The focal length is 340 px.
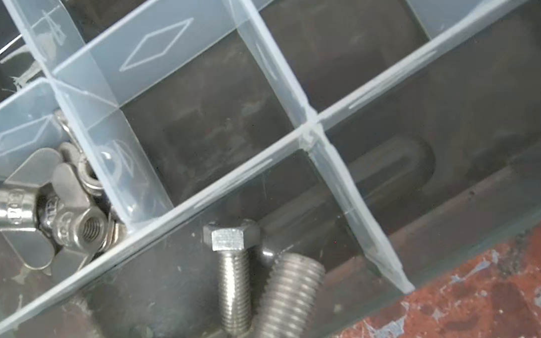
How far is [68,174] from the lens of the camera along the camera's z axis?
14.9 centimetres

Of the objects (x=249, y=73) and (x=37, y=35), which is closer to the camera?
(x=37, y=35)

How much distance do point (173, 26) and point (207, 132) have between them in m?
0.05

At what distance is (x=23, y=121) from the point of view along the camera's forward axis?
13.1cm

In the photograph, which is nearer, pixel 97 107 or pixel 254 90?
pixel 97 107

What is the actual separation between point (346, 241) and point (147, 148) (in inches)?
4.31

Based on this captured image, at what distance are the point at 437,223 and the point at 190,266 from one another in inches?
4.71

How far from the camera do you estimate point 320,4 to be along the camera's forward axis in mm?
173

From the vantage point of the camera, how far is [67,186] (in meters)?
0.15

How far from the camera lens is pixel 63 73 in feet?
0.39

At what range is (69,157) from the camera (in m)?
0.16

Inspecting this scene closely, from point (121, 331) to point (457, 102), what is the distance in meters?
0.20

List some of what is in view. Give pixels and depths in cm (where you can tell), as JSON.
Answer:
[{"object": "smaller silver screw", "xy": [233, 275], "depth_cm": 15.0}, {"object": "large silver screw", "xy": [283, 307]}]

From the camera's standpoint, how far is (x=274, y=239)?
168 mm

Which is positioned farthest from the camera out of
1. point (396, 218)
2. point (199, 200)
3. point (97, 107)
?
point (396, 218)

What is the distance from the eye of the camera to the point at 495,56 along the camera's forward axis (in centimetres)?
16.9

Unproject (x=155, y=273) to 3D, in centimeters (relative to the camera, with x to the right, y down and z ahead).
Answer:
(-6.0, 5.1, 16.8)

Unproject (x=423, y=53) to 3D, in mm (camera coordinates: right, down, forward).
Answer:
(48, -34, 115)
